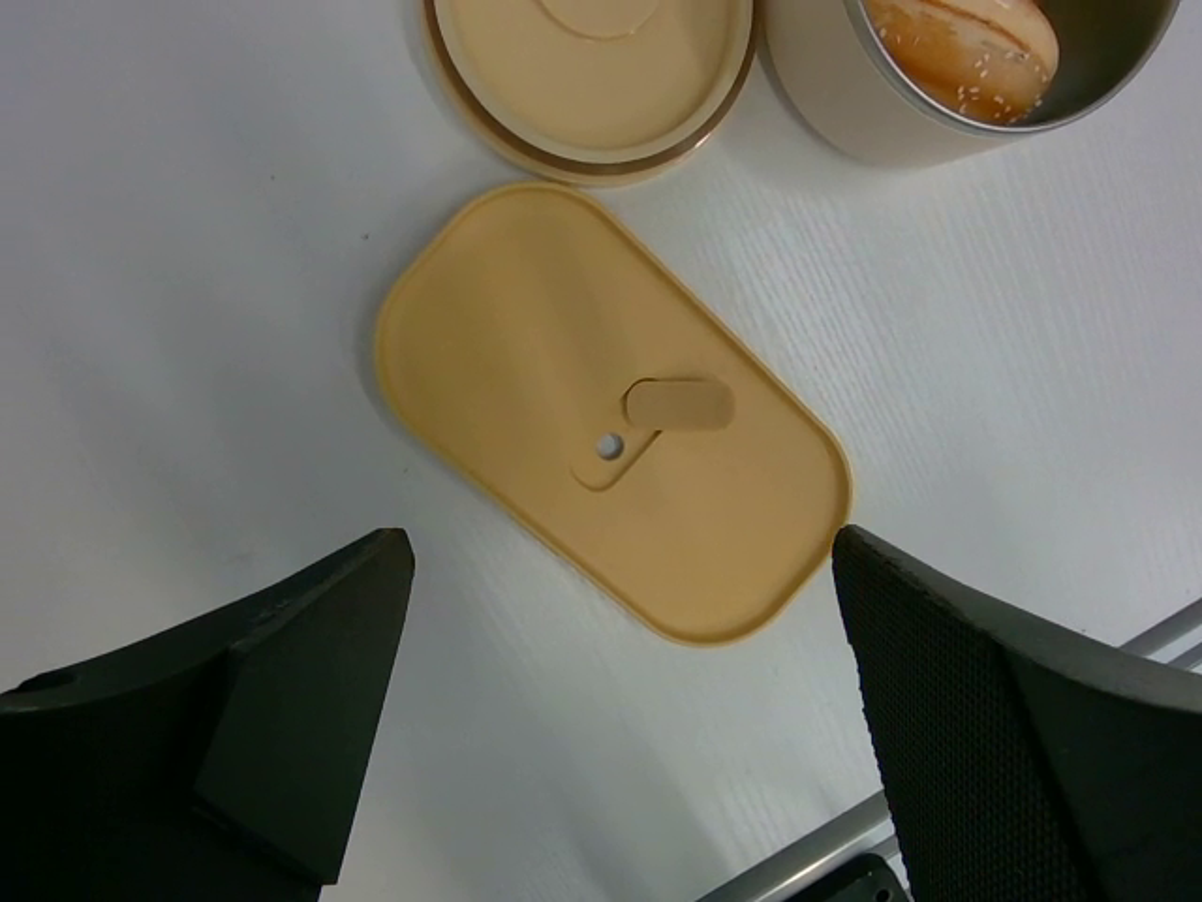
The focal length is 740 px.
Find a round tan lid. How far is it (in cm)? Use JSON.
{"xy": [590, 93], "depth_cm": 24.5}
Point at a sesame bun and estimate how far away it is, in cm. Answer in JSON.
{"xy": [983, 57], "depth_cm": 21.8}
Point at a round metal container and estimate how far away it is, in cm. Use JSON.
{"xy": [846, 83], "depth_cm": 22.9}
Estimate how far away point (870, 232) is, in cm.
27.9
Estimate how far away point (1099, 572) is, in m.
0.324
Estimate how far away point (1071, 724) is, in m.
0.070
